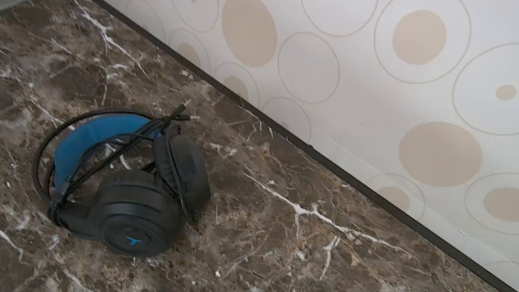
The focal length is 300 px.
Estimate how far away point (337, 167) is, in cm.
52.7
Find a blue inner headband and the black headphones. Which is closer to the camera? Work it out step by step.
Blue inner headband: pixel (98, 130), depth ≈ 40.9 cm
Black headphones: pixel (144, 201), depth ≈ 30.7 cm
Compare the depths: 30.7 < 40.9
Answer: black headphones
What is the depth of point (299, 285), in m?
0.398
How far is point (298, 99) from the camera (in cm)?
50.5
